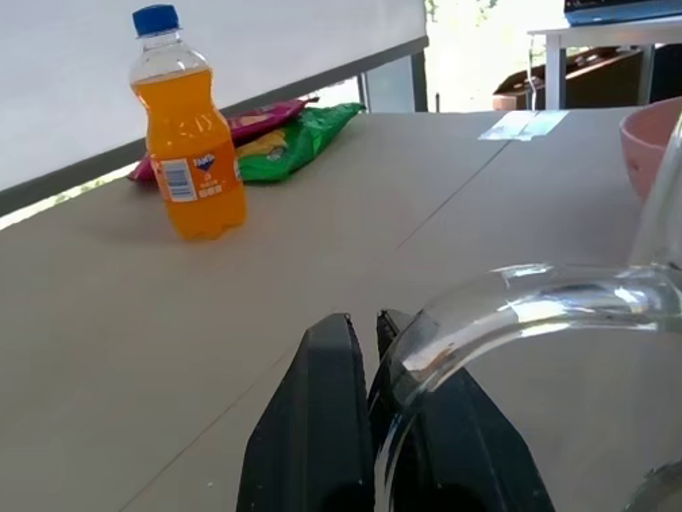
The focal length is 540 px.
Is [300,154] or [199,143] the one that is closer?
[199,143]

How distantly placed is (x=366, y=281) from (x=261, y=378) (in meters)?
0.095

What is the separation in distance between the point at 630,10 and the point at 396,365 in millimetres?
1355

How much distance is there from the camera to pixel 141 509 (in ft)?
0.608

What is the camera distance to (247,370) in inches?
9.85

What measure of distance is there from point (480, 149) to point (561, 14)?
1.073 metres

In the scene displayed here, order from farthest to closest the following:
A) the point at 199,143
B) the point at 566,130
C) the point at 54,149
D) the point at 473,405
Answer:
the point at 54,149 > the point at 566,130 > the point at 199,143 > the point at 473,405

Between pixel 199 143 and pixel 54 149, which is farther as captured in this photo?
pixel 54 149

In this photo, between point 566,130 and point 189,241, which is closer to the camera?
point 189,241

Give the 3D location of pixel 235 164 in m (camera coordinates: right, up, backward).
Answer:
(-0.080, 0.069, -0.405)

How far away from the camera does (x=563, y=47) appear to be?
1202 millimetres

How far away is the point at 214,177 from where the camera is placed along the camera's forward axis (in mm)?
385

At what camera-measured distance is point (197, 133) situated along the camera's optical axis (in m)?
0.376

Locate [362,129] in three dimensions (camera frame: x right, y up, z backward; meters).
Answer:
(0.025, 0.149, -0.642)

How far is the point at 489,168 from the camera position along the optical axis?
461 millimetres

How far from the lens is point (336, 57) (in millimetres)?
1149

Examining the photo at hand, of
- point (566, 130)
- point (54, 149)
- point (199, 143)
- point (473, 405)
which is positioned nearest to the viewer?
point (473, 405)

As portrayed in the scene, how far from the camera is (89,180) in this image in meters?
0.708

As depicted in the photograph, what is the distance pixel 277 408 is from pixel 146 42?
35.6cm

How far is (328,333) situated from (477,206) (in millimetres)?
328

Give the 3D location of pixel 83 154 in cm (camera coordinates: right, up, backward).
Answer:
(-34.8, 13.7, -70.4)

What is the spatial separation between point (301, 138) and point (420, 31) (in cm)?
100.1

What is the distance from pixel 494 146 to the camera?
0.510m
